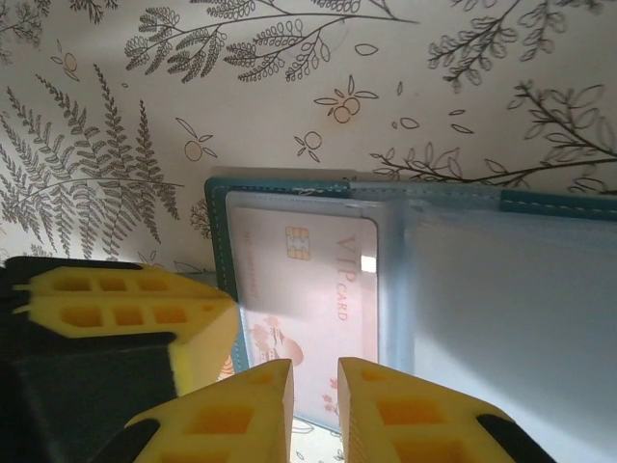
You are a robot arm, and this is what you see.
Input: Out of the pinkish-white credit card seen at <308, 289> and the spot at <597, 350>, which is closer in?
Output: spot at <597, 350>
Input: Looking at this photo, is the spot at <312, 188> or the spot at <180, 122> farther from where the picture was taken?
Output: spot at <180, 122>
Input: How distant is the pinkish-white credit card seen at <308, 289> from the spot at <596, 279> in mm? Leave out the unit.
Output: 80
